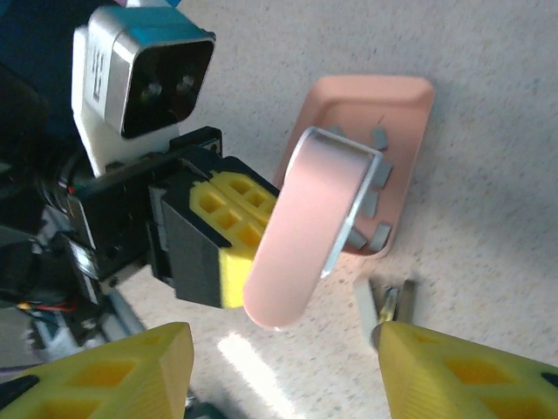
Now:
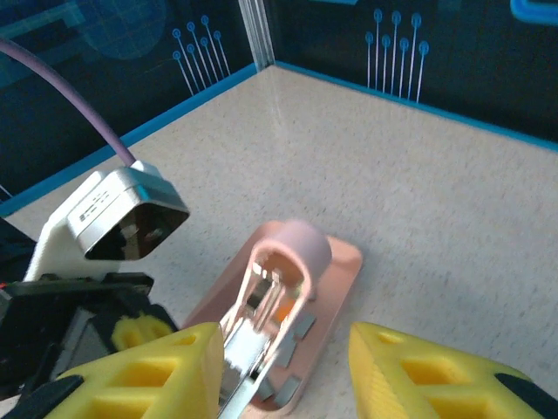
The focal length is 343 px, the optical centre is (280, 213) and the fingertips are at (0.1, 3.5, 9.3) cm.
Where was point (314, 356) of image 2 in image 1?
[401, 202]
